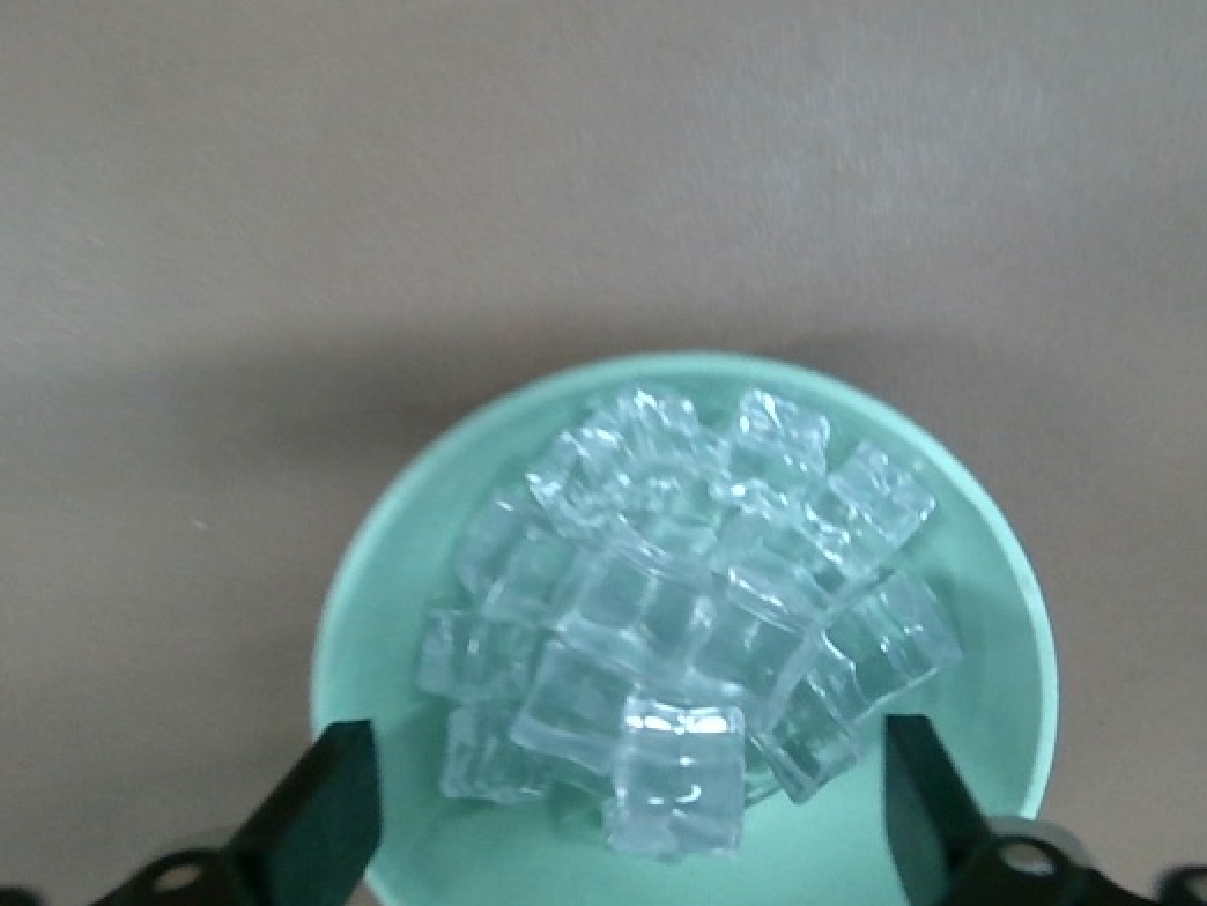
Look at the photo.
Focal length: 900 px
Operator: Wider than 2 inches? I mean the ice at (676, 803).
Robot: no
